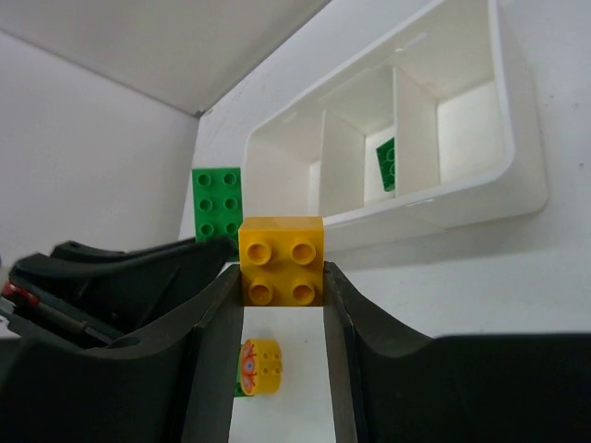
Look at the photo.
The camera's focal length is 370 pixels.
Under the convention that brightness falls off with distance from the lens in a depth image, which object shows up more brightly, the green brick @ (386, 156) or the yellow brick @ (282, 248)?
the yellow brick
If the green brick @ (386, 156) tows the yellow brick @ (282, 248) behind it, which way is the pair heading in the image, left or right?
right
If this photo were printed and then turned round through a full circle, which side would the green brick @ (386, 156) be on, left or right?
right
